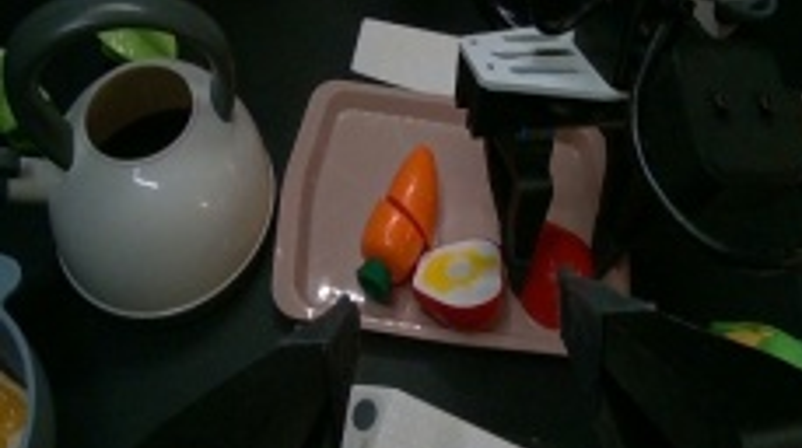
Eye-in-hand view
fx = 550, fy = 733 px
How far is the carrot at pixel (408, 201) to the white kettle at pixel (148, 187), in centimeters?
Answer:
13.3 cm
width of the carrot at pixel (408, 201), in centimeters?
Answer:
3.4 cm
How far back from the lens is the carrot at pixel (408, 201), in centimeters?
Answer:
31.8 cm
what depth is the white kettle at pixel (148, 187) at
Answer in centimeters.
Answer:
26.8 cm
